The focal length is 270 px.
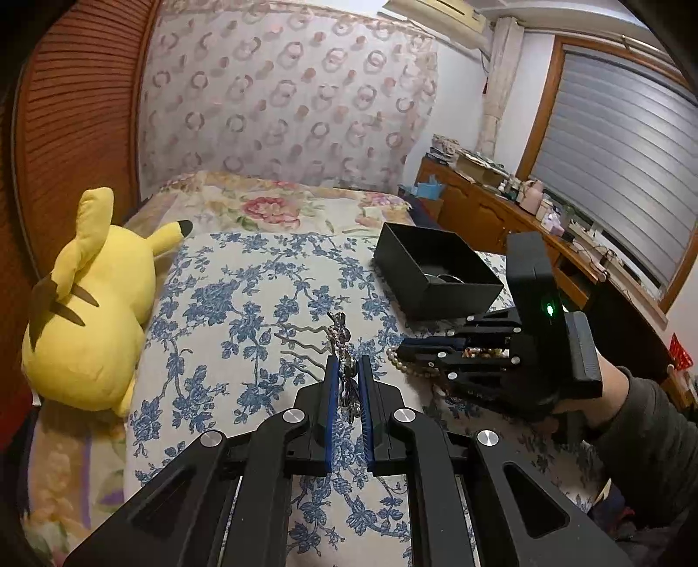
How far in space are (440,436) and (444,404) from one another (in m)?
0.172

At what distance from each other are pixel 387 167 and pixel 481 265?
6.784 ft

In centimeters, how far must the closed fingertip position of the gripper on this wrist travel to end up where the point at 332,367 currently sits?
2.1

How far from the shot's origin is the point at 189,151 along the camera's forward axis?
154.1cm

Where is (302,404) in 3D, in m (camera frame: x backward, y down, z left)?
(-0.089, 0.038, 0.016)

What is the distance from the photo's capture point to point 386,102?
1.713m

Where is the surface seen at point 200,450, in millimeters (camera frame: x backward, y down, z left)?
(-58, 43, 42)

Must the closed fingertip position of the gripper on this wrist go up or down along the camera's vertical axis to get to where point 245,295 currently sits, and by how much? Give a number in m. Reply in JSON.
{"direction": "up", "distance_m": 0.036}

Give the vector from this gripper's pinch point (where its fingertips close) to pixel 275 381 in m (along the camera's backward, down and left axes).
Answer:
(-0.072, 0.033, 0.059)

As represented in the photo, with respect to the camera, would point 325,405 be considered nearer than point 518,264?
Yes

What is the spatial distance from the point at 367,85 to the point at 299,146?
73.6 cm

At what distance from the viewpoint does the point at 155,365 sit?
6.98 inches

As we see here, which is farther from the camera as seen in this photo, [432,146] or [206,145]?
[432,146]

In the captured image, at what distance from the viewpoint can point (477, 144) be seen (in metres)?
1.869

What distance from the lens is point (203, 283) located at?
0.868 feet

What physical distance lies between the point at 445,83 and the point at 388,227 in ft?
7.644

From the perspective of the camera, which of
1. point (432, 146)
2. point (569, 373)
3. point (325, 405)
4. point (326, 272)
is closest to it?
point (325, 405)

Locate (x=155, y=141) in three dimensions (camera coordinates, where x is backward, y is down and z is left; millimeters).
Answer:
(-1366, -1174, 1458)

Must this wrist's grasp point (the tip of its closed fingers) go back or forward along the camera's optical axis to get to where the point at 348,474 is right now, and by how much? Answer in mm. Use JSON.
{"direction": "forward", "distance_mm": 28}

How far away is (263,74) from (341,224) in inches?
55.72

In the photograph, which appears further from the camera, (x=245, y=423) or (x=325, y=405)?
(x=245, y=423)

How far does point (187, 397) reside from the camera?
0.555ft

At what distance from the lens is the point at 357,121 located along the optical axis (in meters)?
1.788

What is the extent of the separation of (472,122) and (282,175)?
180.4 centimetres

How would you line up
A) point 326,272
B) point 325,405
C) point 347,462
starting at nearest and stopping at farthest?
point 325,405 → point 347,462 → point 326,272

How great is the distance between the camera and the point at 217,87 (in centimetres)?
129.6

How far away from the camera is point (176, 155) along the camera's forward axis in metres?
1.517
